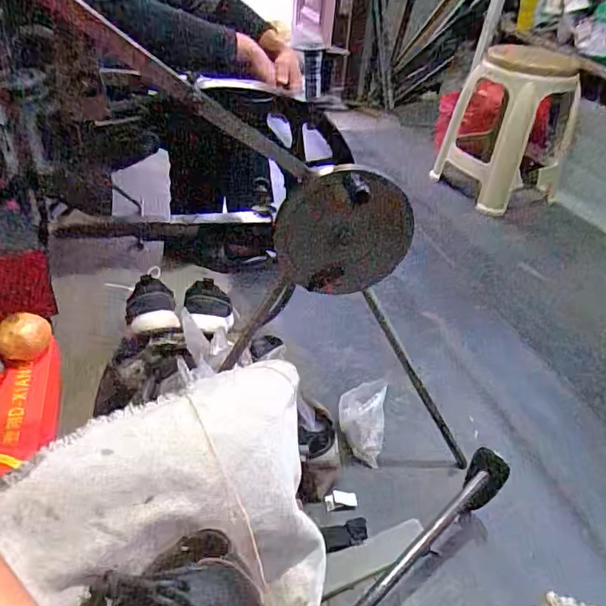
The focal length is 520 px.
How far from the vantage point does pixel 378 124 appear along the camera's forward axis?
1707 millimetres

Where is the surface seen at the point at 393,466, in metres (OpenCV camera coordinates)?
(0.144, 0.261, 0.825)

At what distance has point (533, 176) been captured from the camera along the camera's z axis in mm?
1460

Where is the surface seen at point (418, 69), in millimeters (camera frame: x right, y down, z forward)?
(405, -816, 1810)

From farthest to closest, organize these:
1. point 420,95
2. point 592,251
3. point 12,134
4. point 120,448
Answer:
point 420,95 > point 592,251 > point 12,134 > point 120,448

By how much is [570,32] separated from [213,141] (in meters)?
1.367

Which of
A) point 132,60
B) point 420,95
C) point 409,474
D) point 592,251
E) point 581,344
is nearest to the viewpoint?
point 132,60

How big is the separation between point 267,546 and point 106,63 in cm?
44.8

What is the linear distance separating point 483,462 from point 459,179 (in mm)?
1070

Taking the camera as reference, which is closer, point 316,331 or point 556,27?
point 316,331

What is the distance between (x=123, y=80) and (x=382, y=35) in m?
1.066

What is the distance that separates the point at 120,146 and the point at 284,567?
0.441 meters

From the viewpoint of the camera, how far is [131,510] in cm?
35.3

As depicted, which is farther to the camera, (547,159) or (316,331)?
(547,159)

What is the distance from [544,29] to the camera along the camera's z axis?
4.830 ft

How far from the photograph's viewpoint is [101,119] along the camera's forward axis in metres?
0.524

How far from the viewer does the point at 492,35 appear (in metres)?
1.652

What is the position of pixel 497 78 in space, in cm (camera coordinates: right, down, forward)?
(57.1, -65.8, 151.8)

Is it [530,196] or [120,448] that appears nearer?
[120,448]

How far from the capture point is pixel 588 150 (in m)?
1.377

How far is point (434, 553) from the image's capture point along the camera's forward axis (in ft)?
2.392

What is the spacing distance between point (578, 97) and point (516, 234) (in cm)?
36.7

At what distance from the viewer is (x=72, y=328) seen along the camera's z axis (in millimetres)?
928
